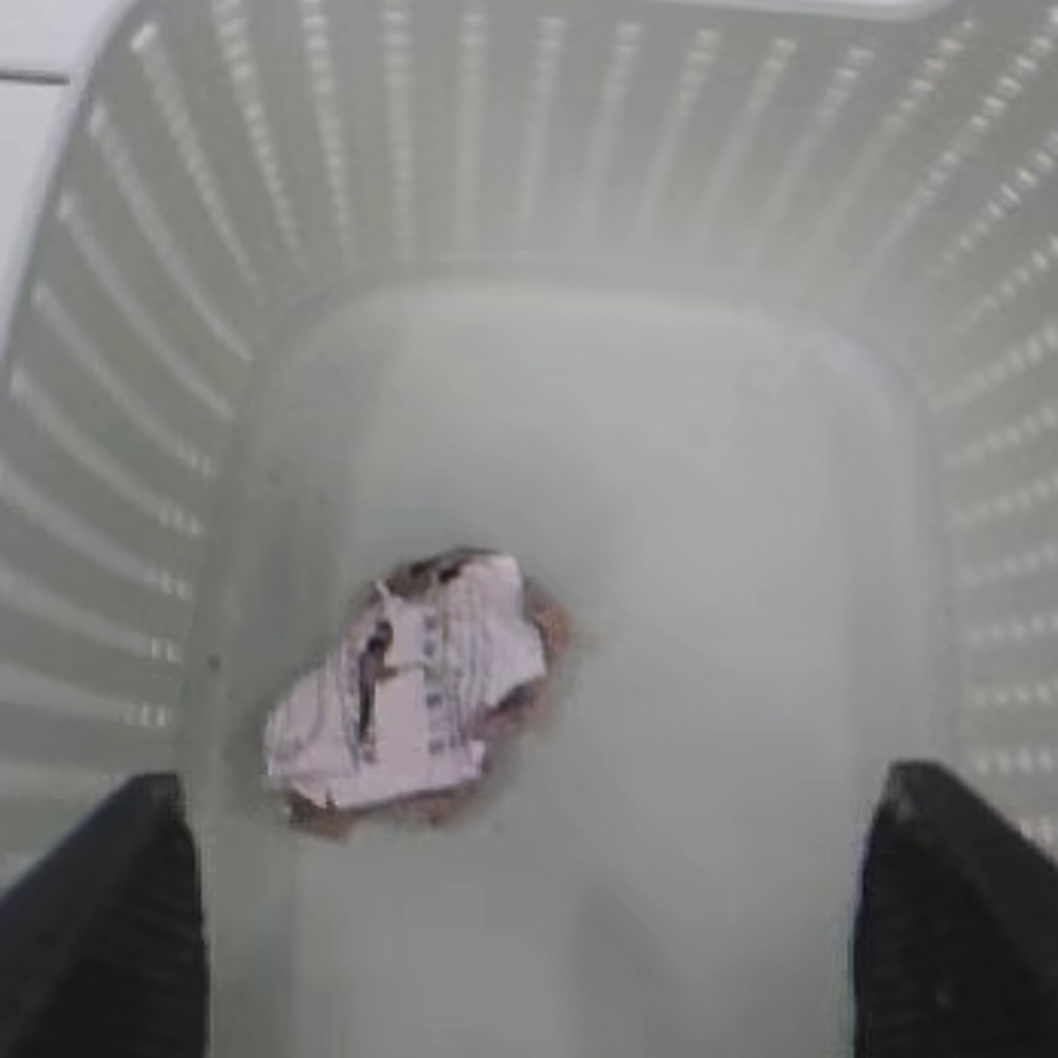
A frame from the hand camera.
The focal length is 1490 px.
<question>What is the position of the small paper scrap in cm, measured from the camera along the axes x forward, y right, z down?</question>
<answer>[22.6, -1.6, 2.5]</answer>
